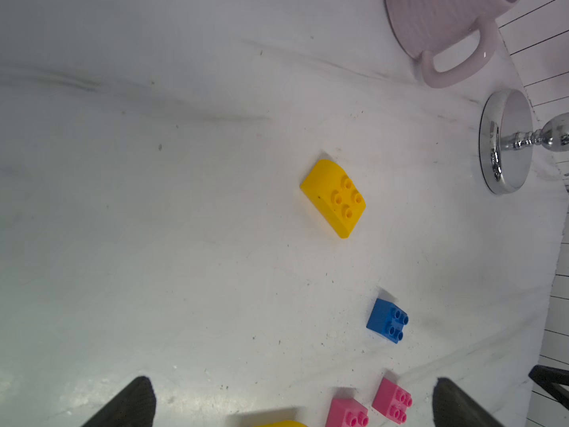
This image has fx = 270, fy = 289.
Query: If a grasp were aimed at the exact centre of this view, on which side of the gripper would the pink square brick at (392, 402) be, right or left?
Result: Right.
Query: If you stood beside the camera facing the same way as the lens, which side is the pink square brick at (392, 402) on, right or left?
Result: Right.
